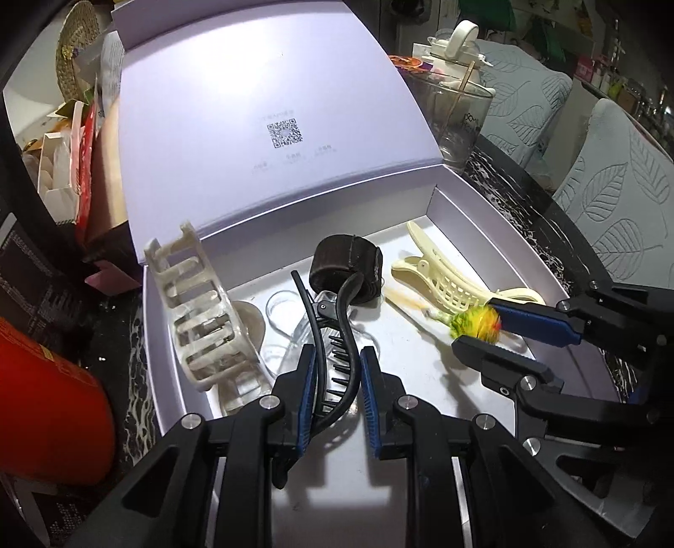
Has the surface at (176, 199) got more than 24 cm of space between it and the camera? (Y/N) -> N
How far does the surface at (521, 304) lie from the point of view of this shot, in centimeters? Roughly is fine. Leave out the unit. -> 11
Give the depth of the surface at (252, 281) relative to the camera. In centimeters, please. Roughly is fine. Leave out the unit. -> 18
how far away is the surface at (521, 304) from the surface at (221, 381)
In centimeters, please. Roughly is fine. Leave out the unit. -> 15
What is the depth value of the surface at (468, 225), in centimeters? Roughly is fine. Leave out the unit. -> 17
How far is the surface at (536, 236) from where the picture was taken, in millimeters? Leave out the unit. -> 212
